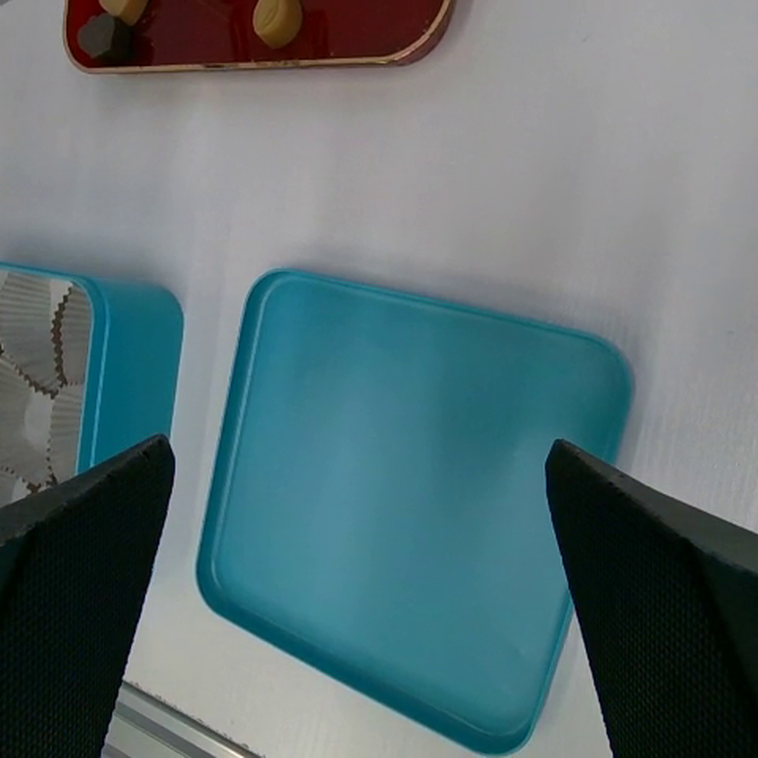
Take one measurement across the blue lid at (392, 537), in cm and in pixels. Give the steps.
True size ~ 18.6 cm
Edge pixels: (355, 686), (450, 306)
Apparent size = sqrt((450 - 355)**2 + (686 - 306)**2) = 392 px
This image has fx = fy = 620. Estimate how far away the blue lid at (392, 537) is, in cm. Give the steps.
Depth = focal length * true size / apparent size = 620 * 18.6 / 392 = 29.4 cm
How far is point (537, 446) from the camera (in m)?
0.260
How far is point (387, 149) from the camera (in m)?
0.288
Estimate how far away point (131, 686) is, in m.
0.368
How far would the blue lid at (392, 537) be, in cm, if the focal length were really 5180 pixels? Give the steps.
Depth = focal length * true size / apparent size = 5180 * 18.6 / 392 = 245.8 cm
